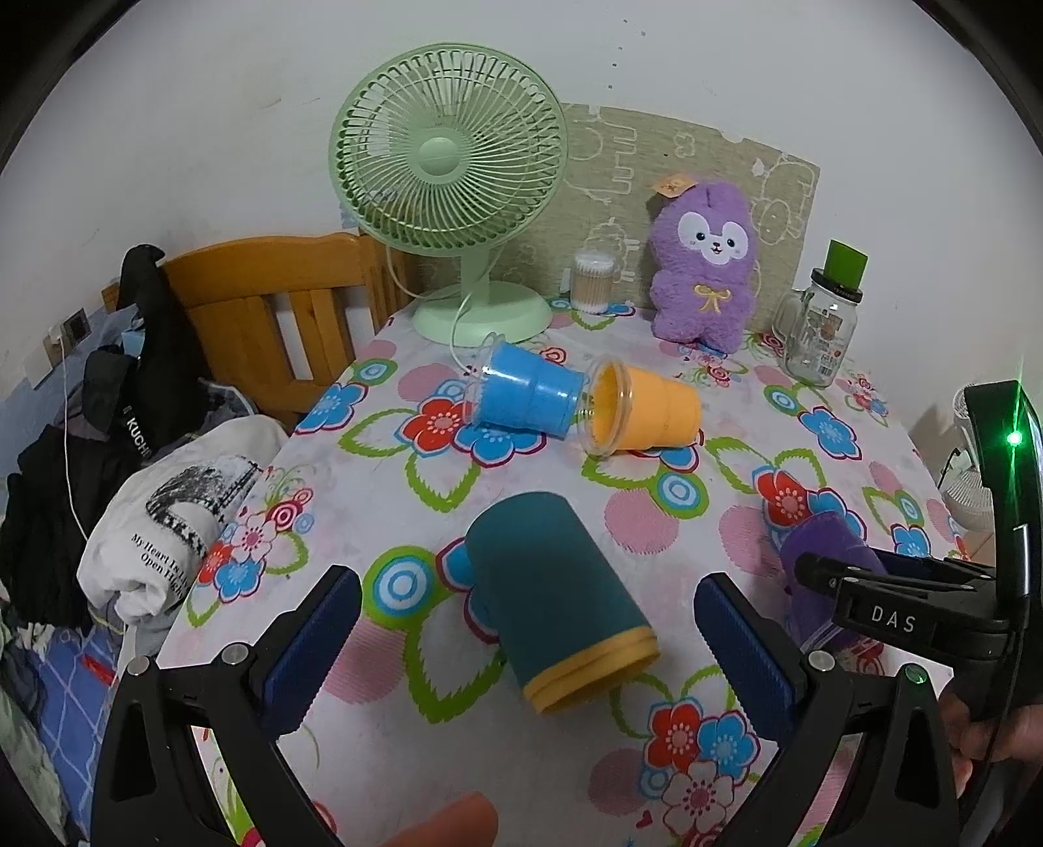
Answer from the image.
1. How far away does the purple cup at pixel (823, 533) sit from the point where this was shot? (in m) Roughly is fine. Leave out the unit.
0.18
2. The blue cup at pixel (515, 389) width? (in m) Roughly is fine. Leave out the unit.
0.08
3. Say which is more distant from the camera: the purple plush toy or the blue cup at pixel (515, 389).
purple plush toy
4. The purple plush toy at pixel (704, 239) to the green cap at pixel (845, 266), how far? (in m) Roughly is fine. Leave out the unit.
0.18
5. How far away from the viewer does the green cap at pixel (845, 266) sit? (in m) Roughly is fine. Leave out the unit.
0.31
